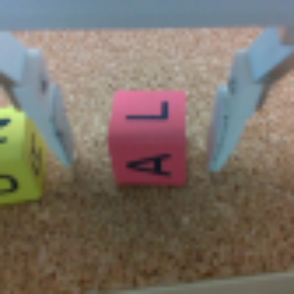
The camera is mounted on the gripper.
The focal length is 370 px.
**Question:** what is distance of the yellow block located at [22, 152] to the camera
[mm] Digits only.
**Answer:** 165

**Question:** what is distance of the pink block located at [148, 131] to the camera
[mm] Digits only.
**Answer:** 166

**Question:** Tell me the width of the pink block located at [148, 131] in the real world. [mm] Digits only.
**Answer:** 33

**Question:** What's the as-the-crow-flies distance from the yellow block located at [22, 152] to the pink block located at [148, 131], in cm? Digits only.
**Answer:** 5.7

